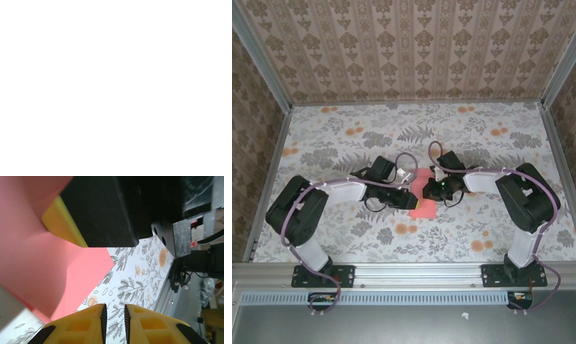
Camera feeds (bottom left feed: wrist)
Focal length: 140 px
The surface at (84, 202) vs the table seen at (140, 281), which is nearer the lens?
surface at (84, 202)
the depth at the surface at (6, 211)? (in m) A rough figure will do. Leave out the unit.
0.09
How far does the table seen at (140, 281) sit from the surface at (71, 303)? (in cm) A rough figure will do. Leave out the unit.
13
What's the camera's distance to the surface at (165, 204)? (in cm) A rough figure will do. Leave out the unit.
7
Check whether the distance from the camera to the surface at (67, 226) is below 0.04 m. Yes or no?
No
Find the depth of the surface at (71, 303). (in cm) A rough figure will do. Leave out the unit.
13
